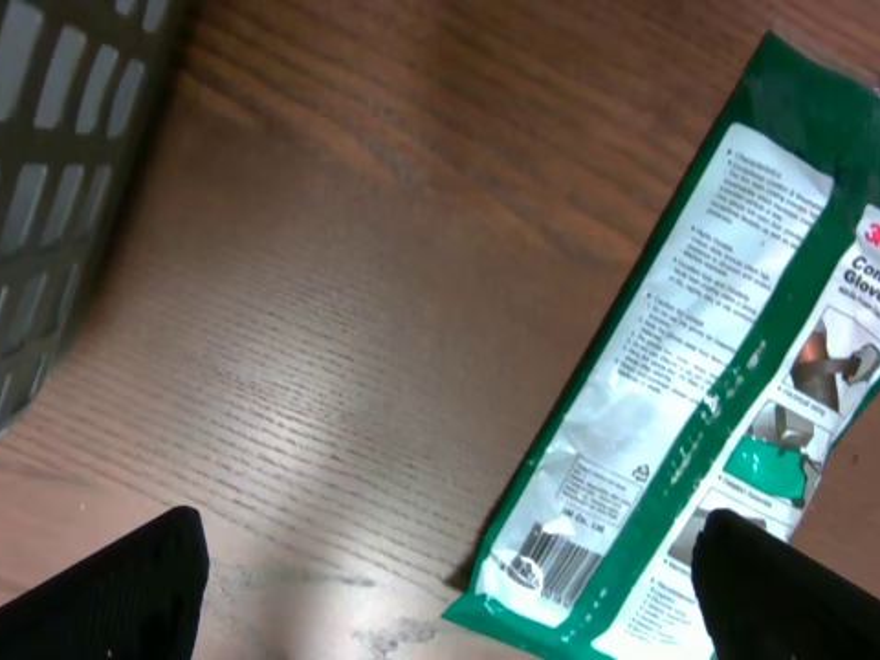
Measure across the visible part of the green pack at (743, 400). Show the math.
Physical size ≈ 12.1 cm
Opposite edges: (603, 321), (831, 451)
Apparent size = √((831 − 603)² + (451 − 321)²) = 262 px
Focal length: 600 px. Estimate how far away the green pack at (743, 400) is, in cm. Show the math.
Distance from the camera = focal length × physical size / apparent size = 600 × 12.1 / 262 = 27.7 cm
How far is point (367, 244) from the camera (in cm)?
26.0
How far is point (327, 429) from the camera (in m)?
0.277
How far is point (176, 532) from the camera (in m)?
0.090
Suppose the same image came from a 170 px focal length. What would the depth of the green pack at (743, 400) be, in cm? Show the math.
Distance from the camera = focal length × physical size / apparent size = 170 × 12.1 / 262 = 7.9 cm
